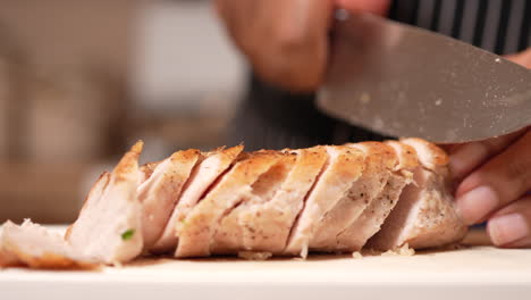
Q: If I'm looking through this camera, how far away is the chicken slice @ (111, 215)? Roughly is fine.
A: 341 mm
